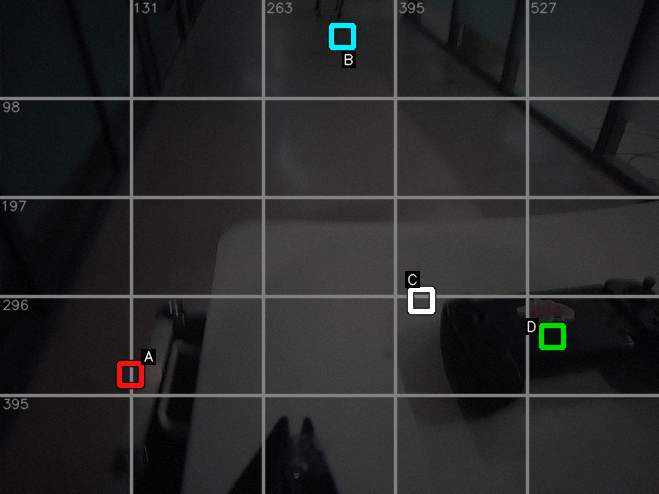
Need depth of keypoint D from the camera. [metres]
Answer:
0.42 meters
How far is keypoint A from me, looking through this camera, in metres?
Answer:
1.29 meters
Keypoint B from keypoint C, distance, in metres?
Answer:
4.42 meters
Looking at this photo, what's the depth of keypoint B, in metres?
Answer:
4.41 meters
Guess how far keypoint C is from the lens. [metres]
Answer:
0.49 meters
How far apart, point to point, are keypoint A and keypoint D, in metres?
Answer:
1.19 meters
